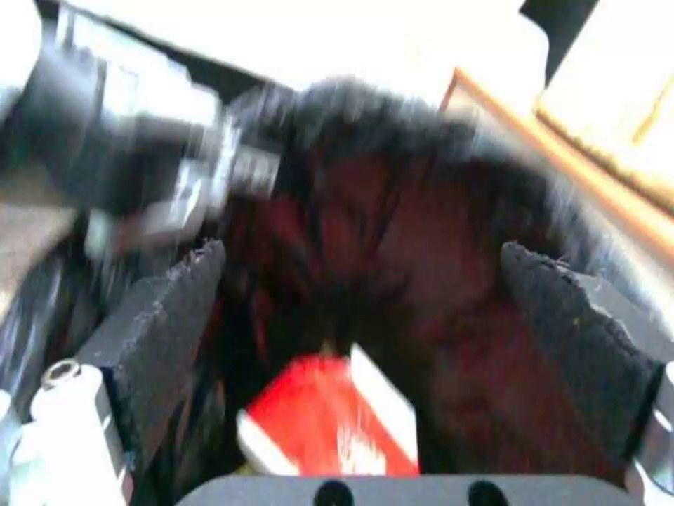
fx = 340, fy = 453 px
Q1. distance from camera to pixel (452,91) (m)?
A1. 0.496 m from the camera.

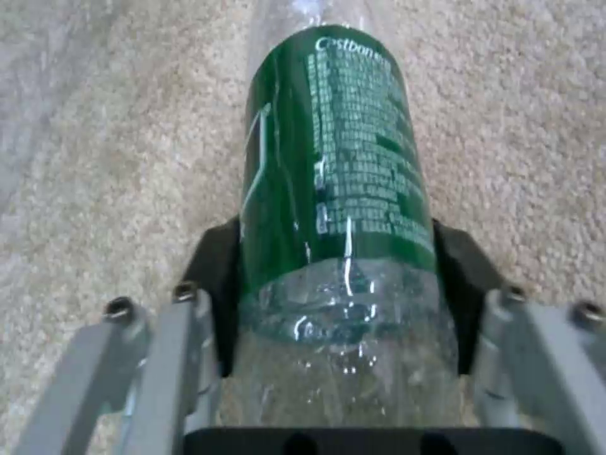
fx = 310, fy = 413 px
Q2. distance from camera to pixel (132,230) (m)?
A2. 0.140 m from the camera.

